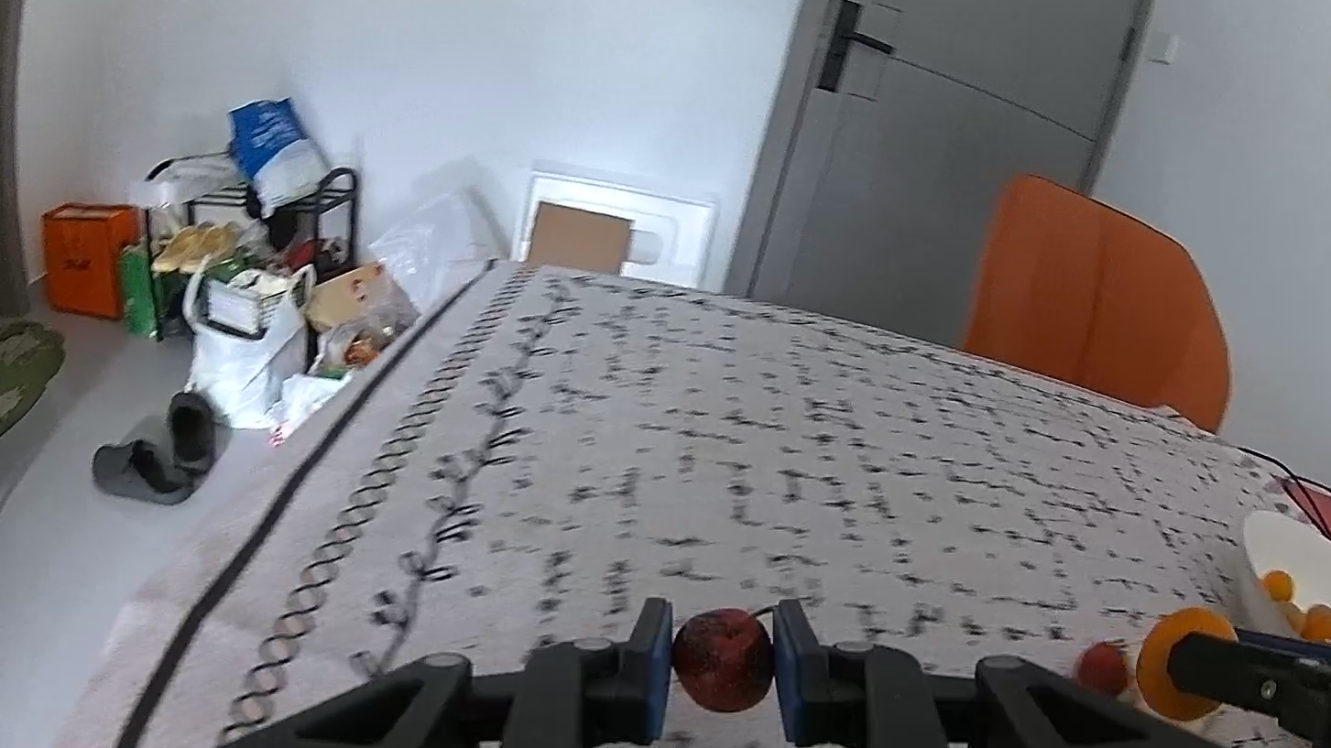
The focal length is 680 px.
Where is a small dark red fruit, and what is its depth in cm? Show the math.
Pixel: (725, 668)
Opposite edges: (723, 608), (723, 713)
Size in the image = 713 - 608 = 105 px
True size ≈ 2.1 cm
Depth = focal length * true size / size in the image = 680 * 2.1 / 105 = 13.6 cm
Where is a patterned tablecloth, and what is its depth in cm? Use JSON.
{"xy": [734, 439], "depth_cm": 32.0}
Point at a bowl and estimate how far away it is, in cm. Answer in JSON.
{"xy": [1302, 568], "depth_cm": 32.6}
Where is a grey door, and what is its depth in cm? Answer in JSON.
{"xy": [963, 73], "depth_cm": 141.4}
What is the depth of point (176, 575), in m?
0.167
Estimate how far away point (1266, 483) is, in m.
0.471
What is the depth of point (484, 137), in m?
1.477
